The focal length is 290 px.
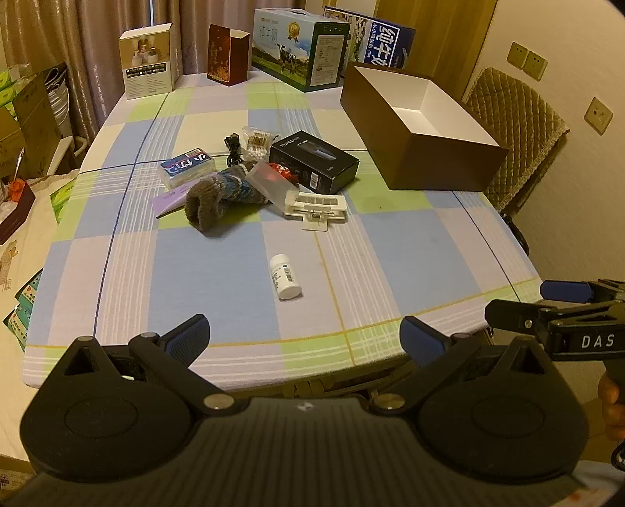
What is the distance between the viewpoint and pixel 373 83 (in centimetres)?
63.6

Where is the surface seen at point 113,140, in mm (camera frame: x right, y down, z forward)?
(-409, -231, 490)

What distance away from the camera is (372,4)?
659 mm

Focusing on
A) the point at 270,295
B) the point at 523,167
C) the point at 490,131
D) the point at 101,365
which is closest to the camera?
the point at 101,365

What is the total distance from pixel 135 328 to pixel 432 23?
1151mm

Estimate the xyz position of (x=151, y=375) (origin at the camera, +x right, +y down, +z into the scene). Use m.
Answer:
(-0.046, 0.038, 0.072)

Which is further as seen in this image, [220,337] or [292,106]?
[292,106]

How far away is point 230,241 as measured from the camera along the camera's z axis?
1.231ft

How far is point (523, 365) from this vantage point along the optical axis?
71 mm

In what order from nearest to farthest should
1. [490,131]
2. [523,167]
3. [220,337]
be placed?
[220,337] < [490,131] < [523,167]

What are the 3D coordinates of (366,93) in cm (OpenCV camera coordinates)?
(12.2, -31.1, 51.8)

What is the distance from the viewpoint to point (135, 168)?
44.7cm

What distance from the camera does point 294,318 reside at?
1.048 feet

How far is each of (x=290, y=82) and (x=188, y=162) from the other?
45.1cm

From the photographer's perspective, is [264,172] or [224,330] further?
[264,172]

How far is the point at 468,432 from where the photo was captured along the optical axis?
4.4 centimetres

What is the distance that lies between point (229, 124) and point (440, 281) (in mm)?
498

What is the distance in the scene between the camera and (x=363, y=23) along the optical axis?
0.630 m

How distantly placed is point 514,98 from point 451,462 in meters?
1.113

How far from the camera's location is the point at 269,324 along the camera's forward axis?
1.020 feet

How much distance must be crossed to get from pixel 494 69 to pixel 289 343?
1132 millimetres

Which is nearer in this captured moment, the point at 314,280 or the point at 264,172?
the point at 314,280

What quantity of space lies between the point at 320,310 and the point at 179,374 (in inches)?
10.52
